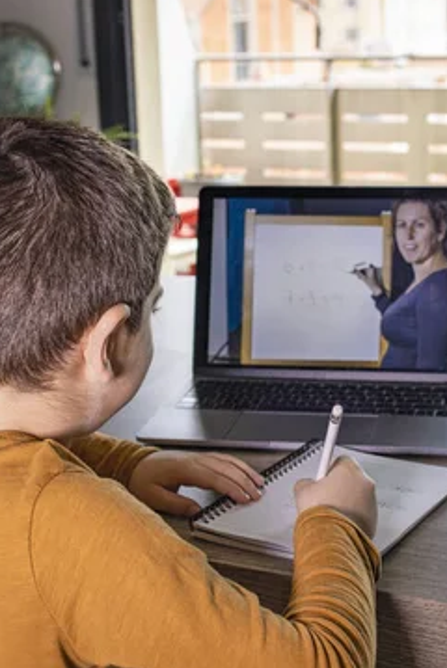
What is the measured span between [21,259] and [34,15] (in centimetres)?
379

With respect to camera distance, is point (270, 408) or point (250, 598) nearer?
point (250, 598)

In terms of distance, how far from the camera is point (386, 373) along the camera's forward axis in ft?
5.25

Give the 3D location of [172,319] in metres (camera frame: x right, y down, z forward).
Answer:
(-0.08, -0.02, 2.01)

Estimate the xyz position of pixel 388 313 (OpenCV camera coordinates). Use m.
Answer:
(0.20, -0.02, 1.61)

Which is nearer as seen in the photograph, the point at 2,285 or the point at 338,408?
the point at 2,285

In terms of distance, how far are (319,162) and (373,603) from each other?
346 cm

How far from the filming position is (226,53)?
14.6 ft

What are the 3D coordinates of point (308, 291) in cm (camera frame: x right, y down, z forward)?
(10, -5, 163)

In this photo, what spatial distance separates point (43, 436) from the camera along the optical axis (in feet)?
3.25

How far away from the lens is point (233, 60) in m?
4.44

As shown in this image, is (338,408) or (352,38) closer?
(338,408)

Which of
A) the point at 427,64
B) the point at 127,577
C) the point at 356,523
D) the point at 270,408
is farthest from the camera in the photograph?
the point at 427,64

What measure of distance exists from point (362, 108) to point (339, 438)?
2.94 metres

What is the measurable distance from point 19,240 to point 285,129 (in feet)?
11.7

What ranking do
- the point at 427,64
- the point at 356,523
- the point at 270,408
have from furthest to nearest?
the point at 427,64 > the point at 270,408 > the point at 356,523

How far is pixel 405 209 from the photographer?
5.32 ft

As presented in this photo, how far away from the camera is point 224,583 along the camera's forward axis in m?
0.89

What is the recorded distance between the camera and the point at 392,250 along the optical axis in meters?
1.62

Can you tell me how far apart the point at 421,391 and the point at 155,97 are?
3076 mm

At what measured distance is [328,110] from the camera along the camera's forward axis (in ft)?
14.1

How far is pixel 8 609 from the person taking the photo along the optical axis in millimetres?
895

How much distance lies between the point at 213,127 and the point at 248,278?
116 inches
